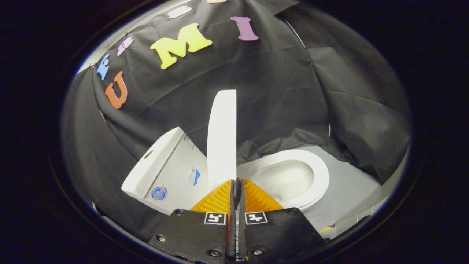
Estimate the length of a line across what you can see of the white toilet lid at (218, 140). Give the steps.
Real size ~ 3.7 cm
Opposite edges: (207, 140), (235, 140)
Size in the image = 235 - 207 = 28 px
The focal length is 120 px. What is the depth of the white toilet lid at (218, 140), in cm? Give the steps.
Distance from the camera = focal length * real size / size in the image = 120 * 3.7 / 28 = 15.9 cm
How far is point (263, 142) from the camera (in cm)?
113.0
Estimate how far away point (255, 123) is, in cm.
102.7
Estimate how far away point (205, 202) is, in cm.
8.9
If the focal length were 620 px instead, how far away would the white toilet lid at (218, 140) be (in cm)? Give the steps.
Distance from the camera = focal length * real size / size in the image = 620 * 3.7 / 28 = 81.9 cm
